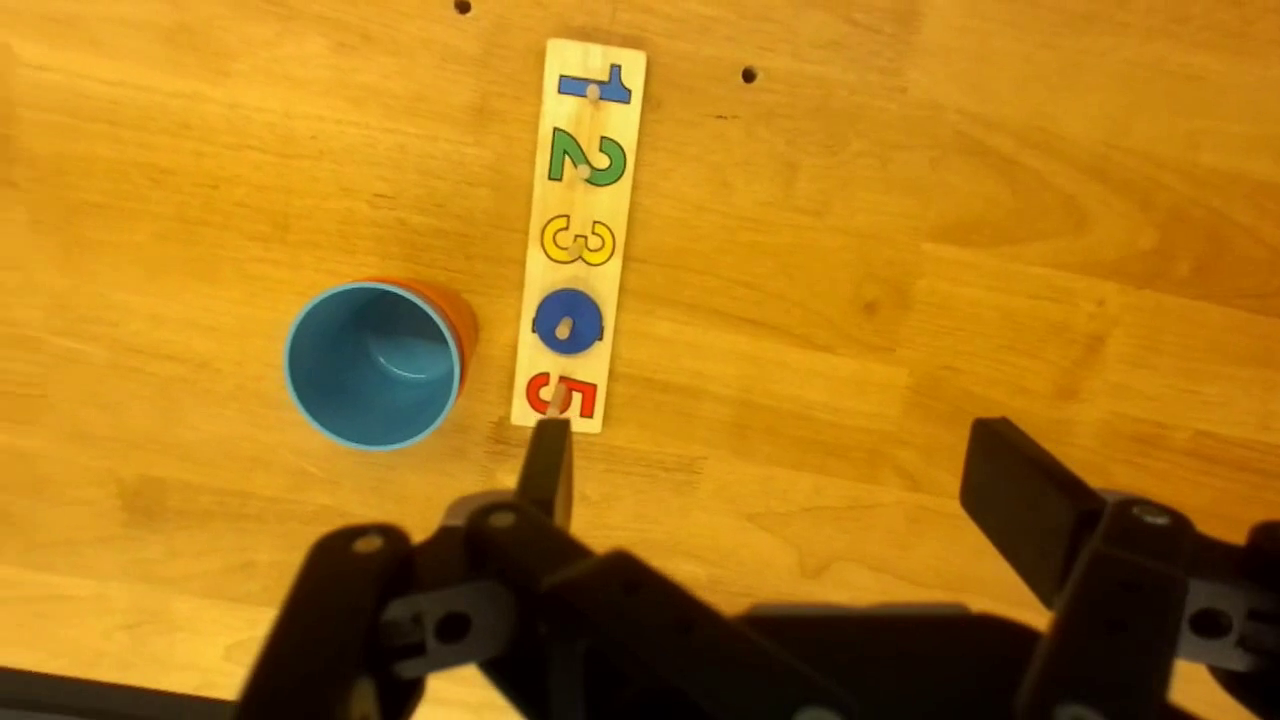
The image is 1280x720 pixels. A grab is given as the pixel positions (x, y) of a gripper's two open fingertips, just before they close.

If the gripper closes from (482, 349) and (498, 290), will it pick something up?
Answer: No

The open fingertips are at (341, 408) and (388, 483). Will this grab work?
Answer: No

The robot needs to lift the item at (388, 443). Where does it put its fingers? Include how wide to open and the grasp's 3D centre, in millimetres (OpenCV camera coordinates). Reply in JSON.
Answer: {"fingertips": [[399, 313], [413, 253]], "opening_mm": 32, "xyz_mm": [-122, -42, 381]}

